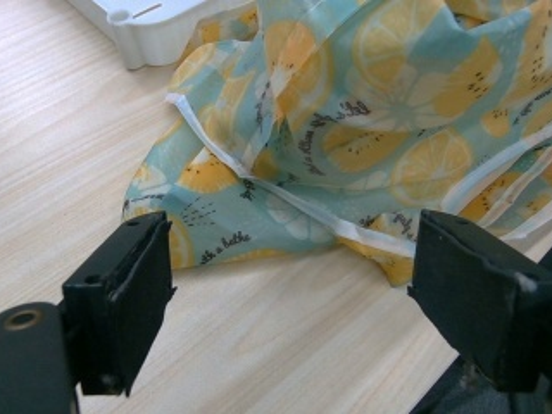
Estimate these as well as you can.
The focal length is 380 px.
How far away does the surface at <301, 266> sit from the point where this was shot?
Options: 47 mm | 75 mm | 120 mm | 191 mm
191 mm
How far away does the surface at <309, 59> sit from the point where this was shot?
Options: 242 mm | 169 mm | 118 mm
118 mm
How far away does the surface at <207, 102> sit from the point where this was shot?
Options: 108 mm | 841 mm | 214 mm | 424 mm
214 mm
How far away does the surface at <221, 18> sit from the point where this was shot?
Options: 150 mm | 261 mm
261 mm
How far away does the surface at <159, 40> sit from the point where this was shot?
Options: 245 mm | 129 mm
245 mm
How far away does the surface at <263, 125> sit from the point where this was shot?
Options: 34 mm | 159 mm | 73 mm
159 mm
